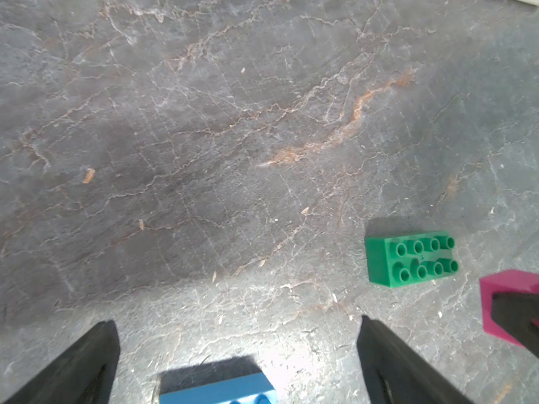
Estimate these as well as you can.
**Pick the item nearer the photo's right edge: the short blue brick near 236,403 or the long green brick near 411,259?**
The long green brick

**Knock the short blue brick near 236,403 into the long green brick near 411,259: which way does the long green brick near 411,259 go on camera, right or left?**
Right

